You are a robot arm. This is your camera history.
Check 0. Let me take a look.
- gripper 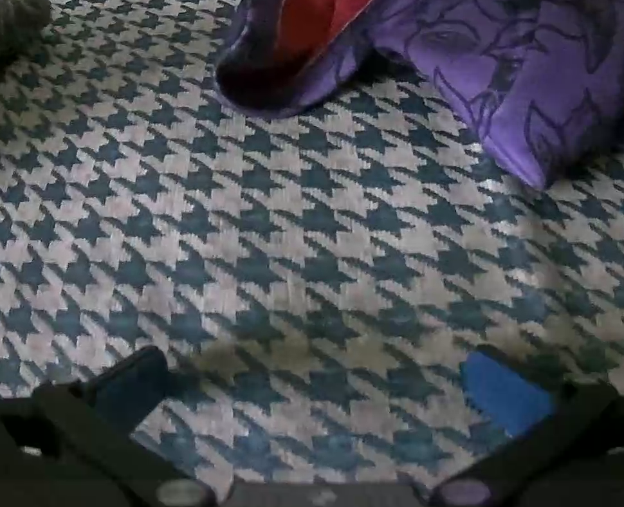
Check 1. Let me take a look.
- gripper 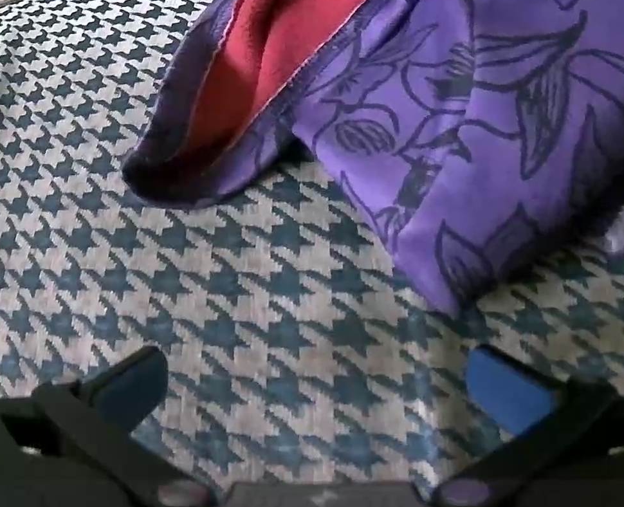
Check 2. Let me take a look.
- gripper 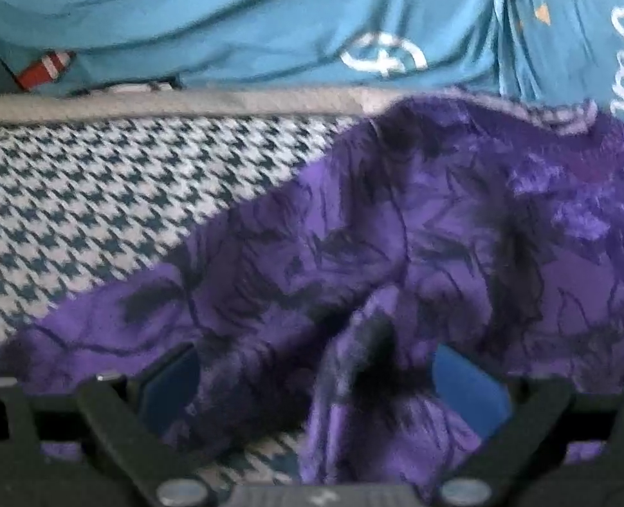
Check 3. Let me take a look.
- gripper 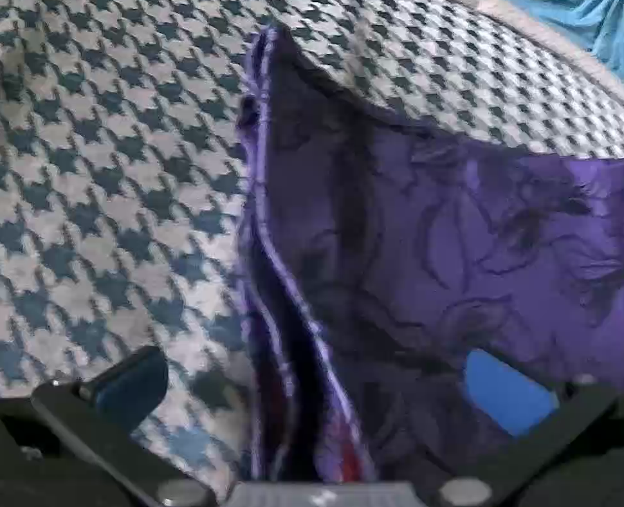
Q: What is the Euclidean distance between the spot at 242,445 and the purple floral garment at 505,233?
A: approx 17.6cm
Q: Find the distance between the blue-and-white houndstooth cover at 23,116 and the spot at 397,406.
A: That's roughly 21.0cm.
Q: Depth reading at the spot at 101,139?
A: It's 20.1cm away.
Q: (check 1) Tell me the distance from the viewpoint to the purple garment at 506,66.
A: Its depth is about 15.1cm.
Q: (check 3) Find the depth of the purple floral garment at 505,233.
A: Depth: 24.6cm.
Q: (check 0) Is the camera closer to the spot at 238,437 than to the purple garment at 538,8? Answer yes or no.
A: Yes
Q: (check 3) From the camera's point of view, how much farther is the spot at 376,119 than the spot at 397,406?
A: by 6.6cm
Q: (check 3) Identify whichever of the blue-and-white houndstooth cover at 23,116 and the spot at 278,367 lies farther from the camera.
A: I think the blue-and-white houndstooth cover at 23,116.
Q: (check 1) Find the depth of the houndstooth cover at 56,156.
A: 25.3cm or so.
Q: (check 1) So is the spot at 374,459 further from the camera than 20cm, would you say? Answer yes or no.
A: No
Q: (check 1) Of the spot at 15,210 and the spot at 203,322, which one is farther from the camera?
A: The farther one is the spot at 15,210.
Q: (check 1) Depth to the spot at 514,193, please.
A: 15.1cm.
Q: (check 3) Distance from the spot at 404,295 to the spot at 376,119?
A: My estimate is 9.8cm.
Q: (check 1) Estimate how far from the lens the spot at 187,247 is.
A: Depth: 21.3cm.
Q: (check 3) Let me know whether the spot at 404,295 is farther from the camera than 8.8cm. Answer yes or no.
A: Yes
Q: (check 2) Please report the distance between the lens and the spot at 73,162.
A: Depth: 34.3cm.
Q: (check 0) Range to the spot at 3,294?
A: Approximately 17.5cm.
